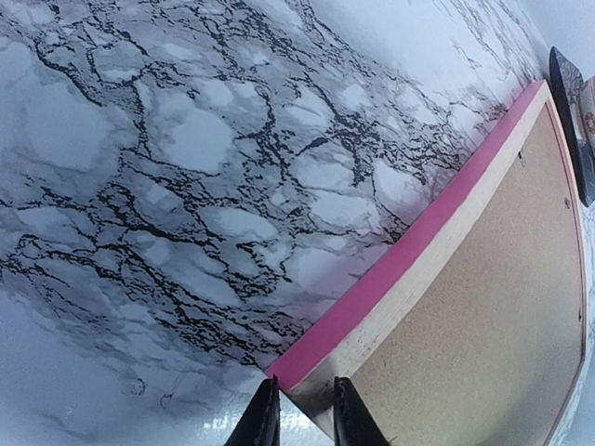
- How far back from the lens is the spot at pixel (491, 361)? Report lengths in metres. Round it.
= 0.16
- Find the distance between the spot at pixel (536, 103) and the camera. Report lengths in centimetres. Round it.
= 19
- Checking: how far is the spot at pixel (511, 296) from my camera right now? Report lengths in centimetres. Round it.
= 17
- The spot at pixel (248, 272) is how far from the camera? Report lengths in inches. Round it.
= 4
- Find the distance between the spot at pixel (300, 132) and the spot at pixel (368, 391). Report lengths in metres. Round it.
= 0.10
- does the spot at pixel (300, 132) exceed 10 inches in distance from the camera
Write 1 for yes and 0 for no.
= 0
